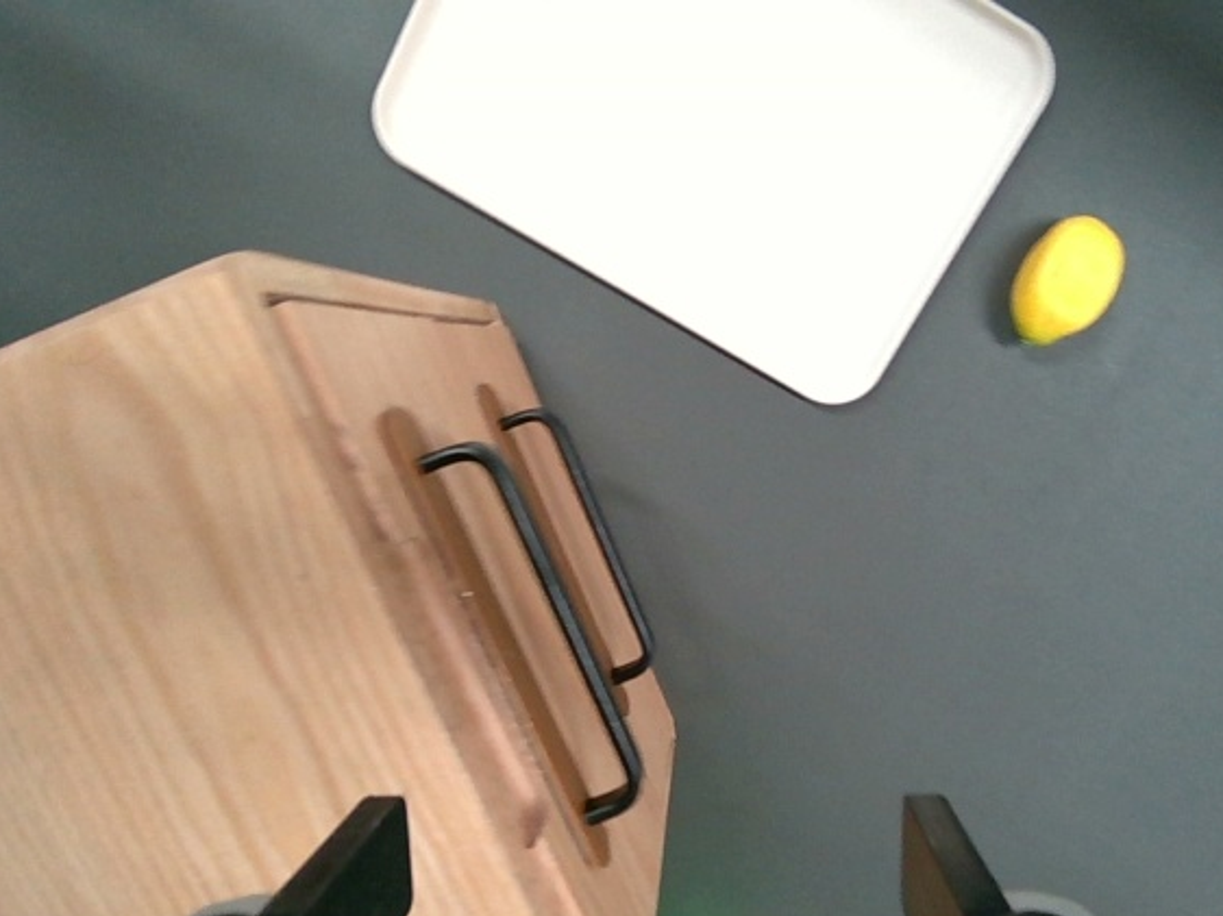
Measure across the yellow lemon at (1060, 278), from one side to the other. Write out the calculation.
Actual span ≈ 5.9 cm
Edges: (1032, 250), (1098, 316)
Span in the image = √((1098 - 1032)² + (316 - 250)²) = 93 px
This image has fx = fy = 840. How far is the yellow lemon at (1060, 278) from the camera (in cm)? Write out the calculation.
Depth = focal length × actual span / span in the image = 840 × 5.9 / 93 = 53.3 cm
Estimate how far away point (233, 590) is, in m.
0.276
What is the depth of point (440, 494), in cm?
33.4
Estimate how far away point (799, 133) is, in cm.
54.7
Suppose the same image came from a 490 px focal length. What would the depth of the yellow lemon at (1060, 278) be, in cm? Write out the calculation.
Depth = focal length × actual span / span in the image = 490 × 5.9 / 93 = 31.1 cm
